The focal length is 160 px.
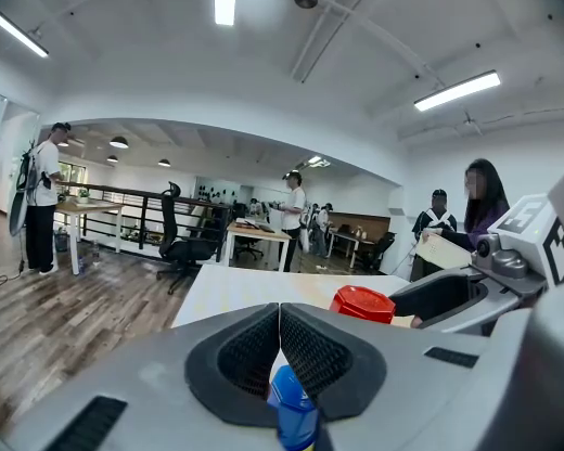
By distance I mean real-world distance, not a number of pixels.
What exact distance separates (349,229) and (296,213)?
3.047m

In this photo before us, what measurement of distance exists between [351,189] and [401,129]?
2.277 m

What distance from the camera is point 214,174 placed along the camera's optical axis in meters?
4.450

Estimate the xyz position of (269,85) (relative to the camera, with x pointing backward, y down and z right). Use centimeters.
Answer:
(-218.7, -229.6, -18.4)

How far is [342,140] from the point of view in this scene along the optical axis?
8.614 ft

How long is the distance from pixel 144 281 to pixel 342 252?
4.873 metres

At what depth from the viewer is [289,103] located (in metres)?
2.319

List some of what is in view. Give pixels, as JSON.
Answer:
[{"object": "blue cup", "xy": [294, 414]}]

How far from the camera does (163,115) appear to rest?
6.036 ft

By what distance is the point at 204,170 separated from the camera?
14.315 feet

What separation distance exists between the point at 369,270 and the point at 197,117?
4524 mm

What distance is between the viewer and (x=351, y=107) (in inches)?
102.67

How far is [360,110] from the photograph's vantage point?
2.661m

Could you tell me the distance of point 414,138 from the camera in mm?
2741

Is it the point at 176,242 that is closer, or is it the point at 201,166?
the point at 176,242

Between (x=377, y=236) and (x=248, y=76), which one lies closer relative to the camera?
(x=248, y=76)

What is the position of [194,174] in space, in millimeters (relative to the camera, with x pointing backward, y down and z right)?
(-4291, -1506, -2526)

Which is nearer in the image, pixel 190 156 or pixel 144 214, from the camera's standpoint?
pixel 144 214
